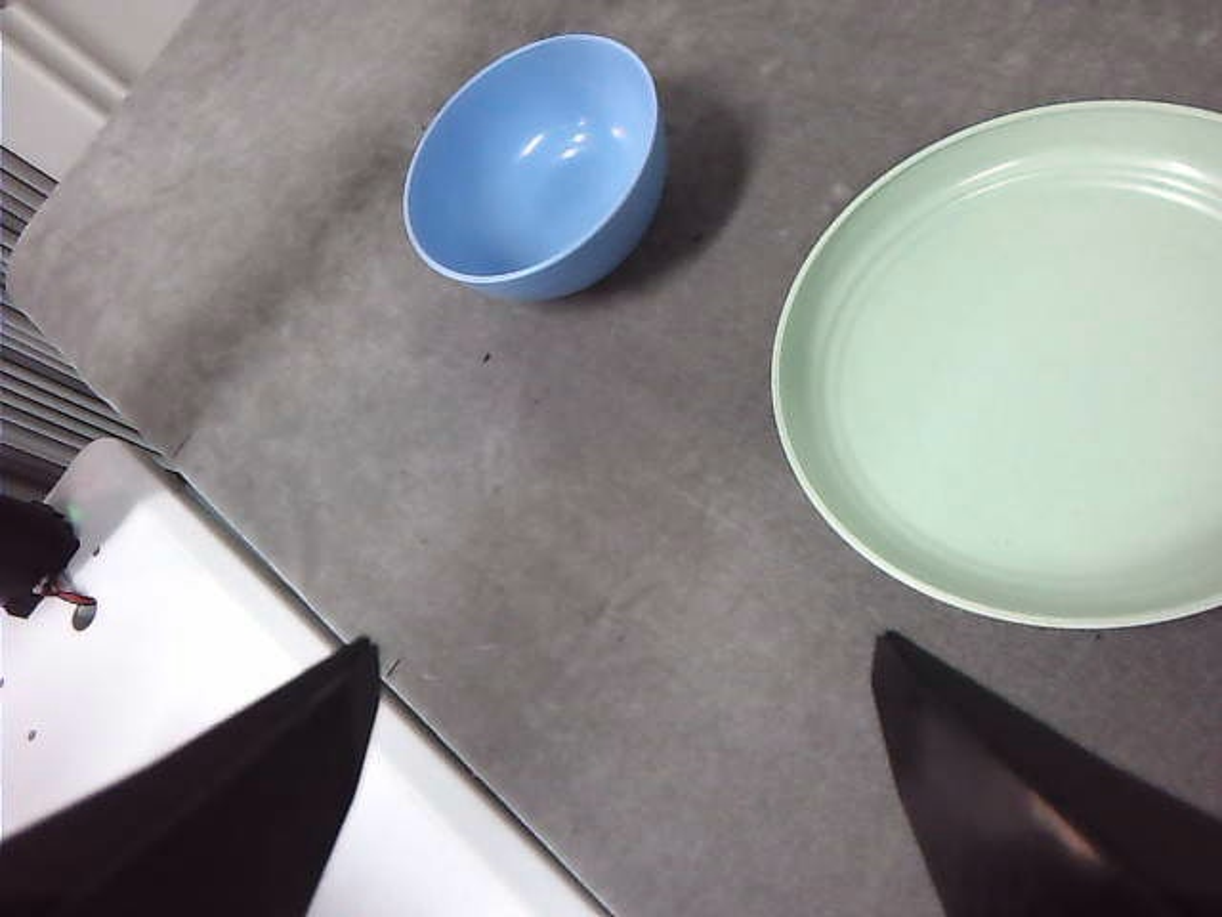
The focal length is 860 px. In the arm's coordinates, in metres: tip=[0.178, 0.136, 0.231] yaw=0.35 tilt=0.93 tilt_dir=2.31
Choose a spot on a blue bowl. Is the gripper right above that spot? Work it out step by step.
Blue bowl: pixel (537, 165)
Spot straight below the gripper: (898, 796)
Error right in the picture ≈ -0.142 m
Error up in the picture ≈ 0.317 m
Picture right, in the arm's axes = (cos(yaw), sin(yaw)) = (cos(0.35), sin(0.35)) = (0.939, 0.343)
Picture up, in the arm's axes = (-sin(yaw), cos(yaw)) = (-0.343, 0.939)
Move = error right * picture right + error up * picture up = -0.142 * (0.939, 0.343) + 0.317 * (-0.343, 0.939) = (-0.242, 0.249) m
Target = tip + move = (0.178, 0.136) + (-0.242, 0.249) = (-0.064, 0.385) m
Length of the move = sqrt((-0.242)^2 + 0.249^2) = 0.347 m
Lined up (within 0.02 m)? 0.347 >= 0.02, so no
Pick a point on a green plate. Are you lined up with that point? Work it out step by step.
Green plate: pixel (1022, 363)
Spot straight below the gripper: (898, 796)
Error right in the picture ≈ 0.066 m
Error up in the picture ≈ 0.149 m
Picture right, in the arm's axes = (cos(yaw), sin(yaw)) = (cos(0.35), sin(0.35)) = (0.939, 0.343)
Picture up, in the arm's axes = (-sin(yaw), cos(yaw)) = (-0.343, 0.939)
Move = error right * picture right + error up * picture up = 0.066 * (0.939, 0.343) + 0.149 * (-0.343, 0.939) = (0.011, 0.163) m
Target = tip + move = (0.178, 0.136) + (0.011, 0.163) = (0.189, 0.299) m
Length of the move = sqrt(0.011^2 + 0.163^2) = 0.163 m
Lined up (within 0.02 m)? 0.163 >= 0.02, so no
